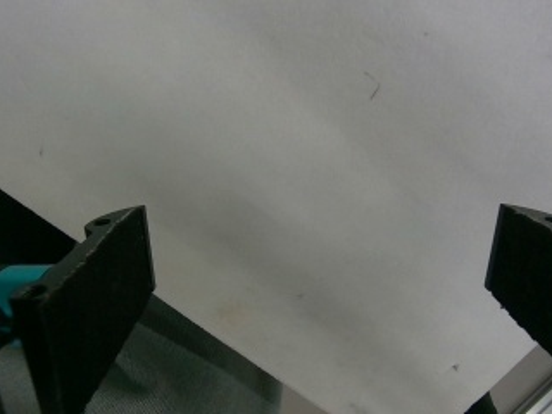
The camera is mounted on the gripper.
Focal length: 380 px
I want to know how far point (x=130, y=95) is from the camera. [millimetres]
117 millimetres, roughly.
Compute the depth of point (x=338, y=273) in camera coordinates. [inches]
5.0 inches from the camera.
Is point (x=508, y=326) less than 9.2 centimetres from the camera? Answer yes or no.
No.
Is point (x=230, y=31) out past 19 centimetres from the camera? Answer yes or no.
No.
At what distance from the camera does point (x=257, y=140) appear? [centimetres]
The depth is 11.9 centimetres.
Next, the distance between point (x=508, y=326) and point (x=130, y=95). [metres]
Roughly 0.150 metres.
